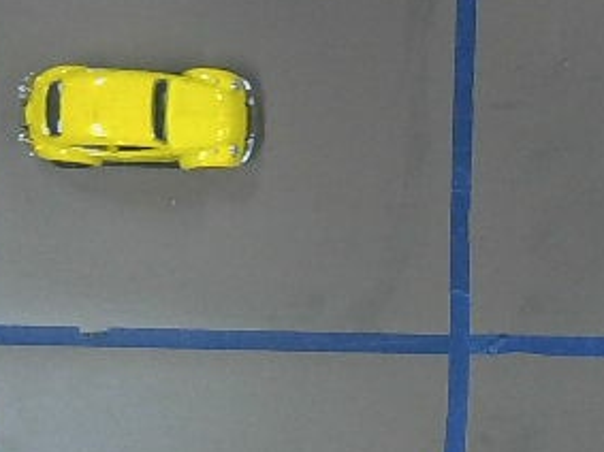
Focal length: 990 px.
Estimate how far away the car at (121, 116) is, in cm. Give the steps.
True size ≈ 11.1 cm
Endpoints: (25, 114), (255, 121)
Size in pixels = √((255 - 25)² + (121 - 114)²) = 230 px
Distance = focal length · true size / size in pixels = 990 · 11.1 / 230 = 47.8 cm
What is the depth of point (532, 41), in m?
0.490
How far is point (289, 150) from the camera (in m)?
0.493
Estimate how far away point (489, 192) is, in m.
0.493
